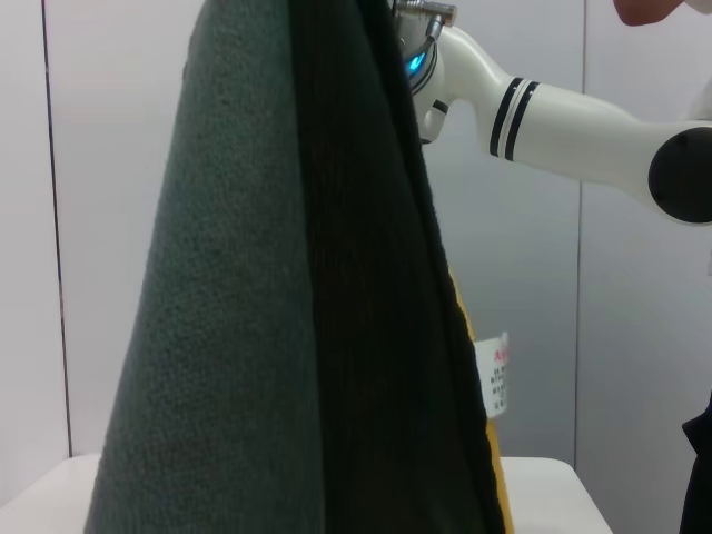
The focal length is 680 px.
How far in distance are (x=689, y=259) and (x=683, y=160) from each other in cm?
74.6

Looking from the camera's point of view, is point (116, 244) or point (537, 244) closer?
point (116, 244)

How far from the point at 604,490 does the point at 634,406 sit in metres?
0.146

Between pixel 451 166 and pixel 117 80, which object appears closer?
pixel 117 80

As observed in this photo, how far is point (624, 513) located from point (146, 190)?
91.1 centimetres

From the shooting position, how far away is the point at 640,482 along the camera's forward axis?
111.3 centimetres

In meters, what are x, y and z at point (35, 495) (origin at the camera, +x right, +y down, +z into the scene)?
(-0.314, 0.227, 0.685)

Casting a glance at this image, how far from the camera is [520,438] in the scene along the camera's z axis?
1.097 meters

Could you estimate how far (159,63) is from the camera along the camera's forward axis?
2.368 feet

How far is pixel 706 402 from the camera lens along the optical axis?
1.087 meters

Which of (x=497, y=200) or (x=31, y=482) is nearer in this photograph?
(x=31, y=482)

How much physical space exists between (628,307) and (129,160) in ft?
2.566

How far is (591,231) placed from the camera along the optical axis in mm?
1058

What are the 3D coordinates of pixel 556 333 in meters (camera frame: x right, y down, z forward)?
(0.329, 0.101, 1.077)

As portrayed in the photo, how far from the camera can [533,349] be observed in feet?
3.539

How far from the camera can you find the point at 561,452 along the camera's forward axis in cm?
110.3

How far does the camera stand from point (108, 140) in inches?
28.68

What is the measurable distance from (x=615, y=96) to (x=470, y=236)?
305 mm

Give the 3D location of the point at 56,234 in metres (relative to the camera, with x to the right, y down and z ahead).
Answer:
(-0.313, -0.038, 0.732)

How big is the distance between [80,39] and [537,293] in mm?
731

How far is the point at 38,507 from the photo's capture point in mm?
660
